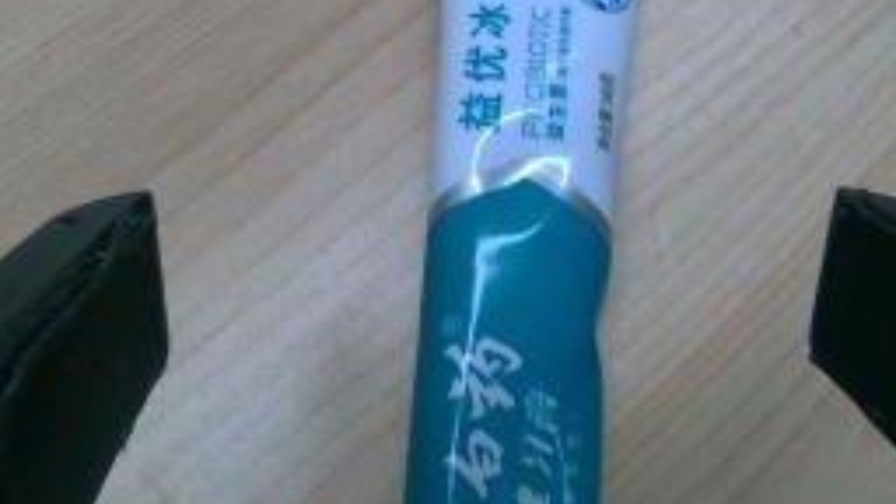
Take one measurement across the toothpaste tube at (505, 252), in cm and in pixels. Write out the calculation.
True span ≈ 3.2 cm
Edge pixels: (428, 248), (606, 259)
Span in pixels = √((606 - 428)² + (259 - 248)²) = 178 px
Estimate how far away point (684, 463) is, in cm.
13.8
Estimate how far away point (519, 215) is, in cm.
13.4
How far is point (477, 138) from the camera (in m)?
0.140
